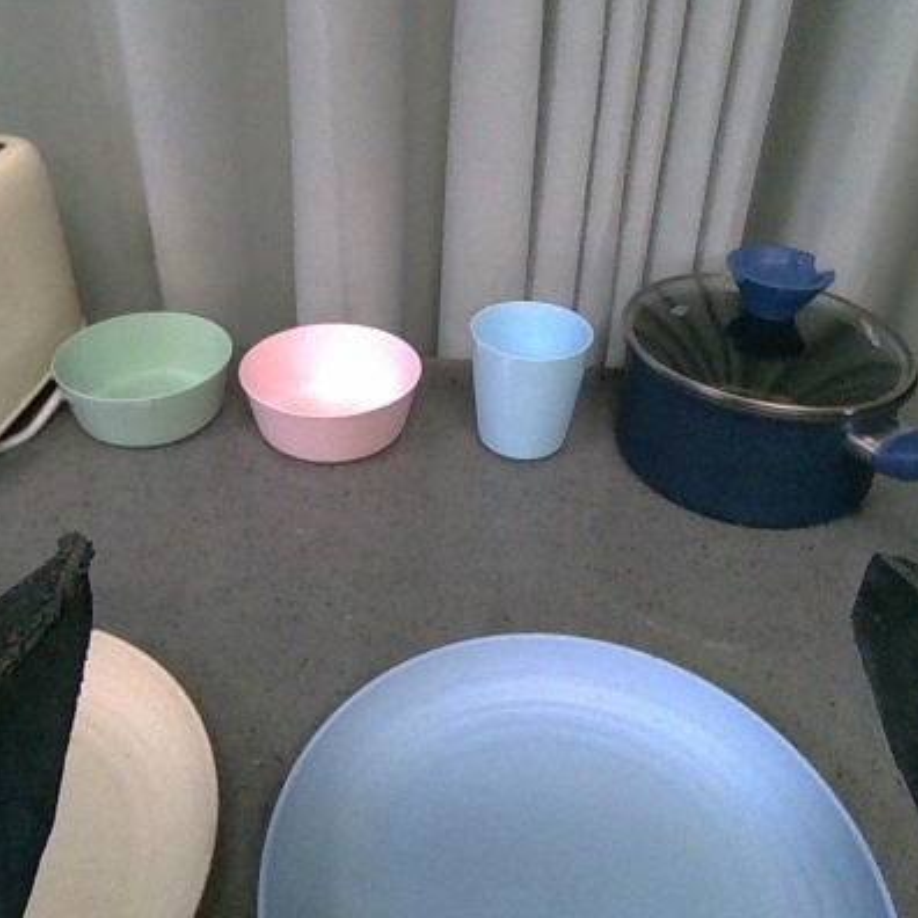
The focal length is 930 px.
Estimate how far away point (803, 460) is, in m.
0.499
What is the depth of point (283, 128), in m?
0.634
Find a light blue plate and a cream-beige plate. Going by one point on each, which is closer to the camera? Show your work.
Light blue plate: pixel (511, 777), depth ≈ 38.5 cm
Cream-beige plate: pixel (128, 849), depth ≈ 35.0 cm
Compare the depths: 35.0 < 38.5
Closer: cream-beige plate
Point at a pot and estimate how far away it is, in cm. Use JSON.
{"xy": [768, 385], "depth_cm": 50.1}
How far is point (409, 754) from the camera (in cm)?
38.8
